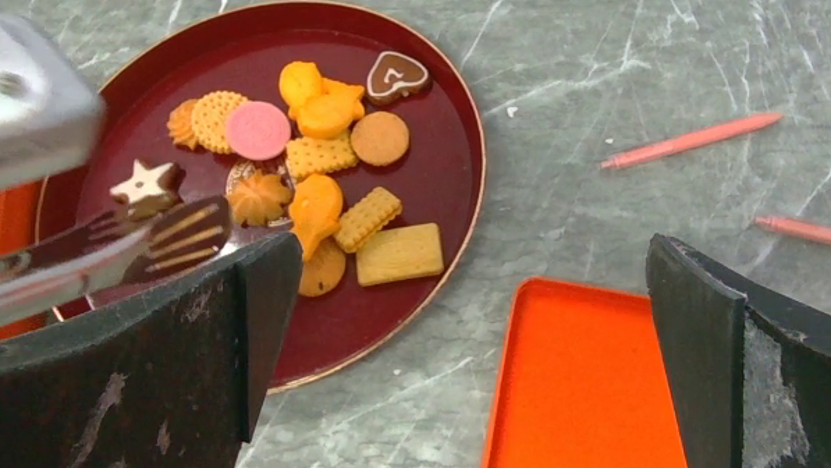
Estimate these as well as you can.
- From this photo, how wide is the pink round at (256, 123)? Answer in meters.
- Approximately 0.043 meters.
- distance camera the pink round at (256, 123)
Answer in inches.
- Approximately 17.1 inches.
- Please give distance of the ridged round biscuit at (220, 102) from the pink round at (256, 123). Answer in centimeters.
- Approximately 3.2 centimeters.
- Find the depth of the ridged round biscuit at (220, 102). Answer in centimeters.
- Approximately 43.6 centimeters.
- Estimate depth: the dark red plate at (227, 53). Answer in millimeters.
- Approximately 484 millimeters.
